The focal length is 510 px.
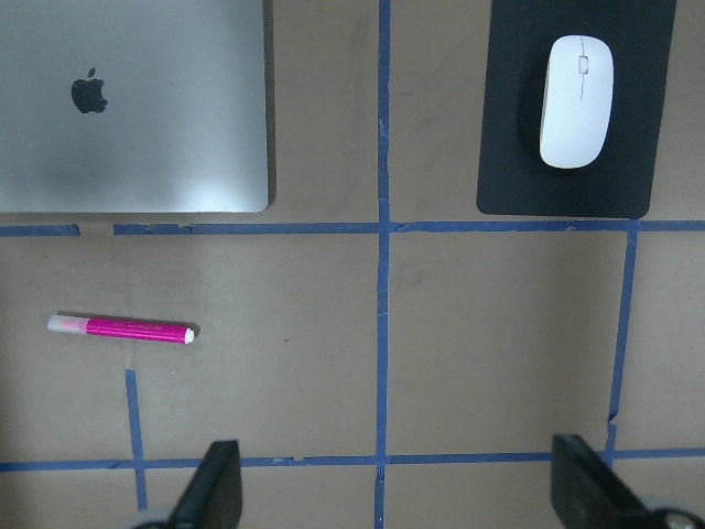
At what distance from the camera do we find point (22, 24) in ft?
1.426

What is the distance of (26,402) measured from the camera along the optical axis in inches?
20.00

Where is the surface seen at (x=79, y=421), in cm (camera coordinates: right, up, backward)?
(-27.6, -15.8, -51.3)

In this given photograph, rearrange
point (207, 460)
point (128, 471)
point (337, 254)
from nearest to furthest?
1. point (207, 460)
2. point (337, 254)
3. point (128, 471)

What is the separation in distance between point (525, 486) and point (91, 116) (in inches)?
21.92

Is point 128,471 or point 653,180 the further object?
point 128,471

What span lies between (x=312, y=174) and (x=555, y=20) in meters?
0.256

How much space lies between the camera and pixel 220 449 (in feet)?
0.453

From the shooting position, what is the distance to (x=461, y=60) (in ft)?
1.501

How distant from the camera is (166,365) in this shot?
50.4 centimetres

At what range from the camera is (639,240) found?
493mm

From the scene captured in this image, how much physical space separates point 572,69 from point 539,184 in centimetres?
10.2

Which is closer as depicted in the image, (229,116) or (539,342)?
(229,116)

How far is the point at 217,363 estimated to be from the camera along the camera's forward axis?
1.656 feet

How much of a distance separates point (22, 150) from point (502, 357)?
0.488 m

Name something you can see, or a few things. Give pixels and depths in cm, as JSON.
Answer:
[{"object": "mouse", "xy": [576, 101], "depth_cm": 44.5}, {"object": "pen", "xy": [121, 328], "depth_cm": 48.4}]

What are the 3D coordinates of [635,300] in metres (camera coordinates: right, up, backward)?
(0.276, -0.035, -0.504)

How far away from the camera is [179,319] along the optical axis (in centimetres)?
49.5
